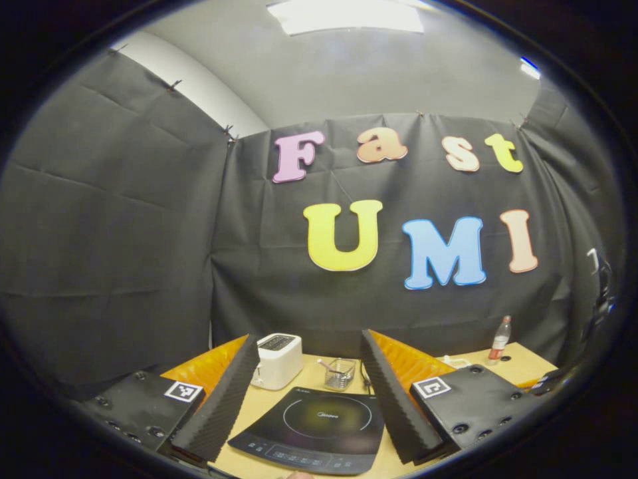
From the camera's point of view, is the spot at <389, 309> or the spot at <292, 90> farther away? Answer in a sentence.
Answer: Of the pair the spot at <292, 90> and the spot at <389, 309>, the one farther out is the spot at <292, 90>.
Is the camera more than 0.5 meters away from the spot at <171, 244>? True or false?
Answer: True
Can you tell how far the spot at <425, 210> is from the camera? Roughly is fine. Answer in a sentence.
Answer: The spot at <425, 210> lies at roughly 0.85 meters from the camera.
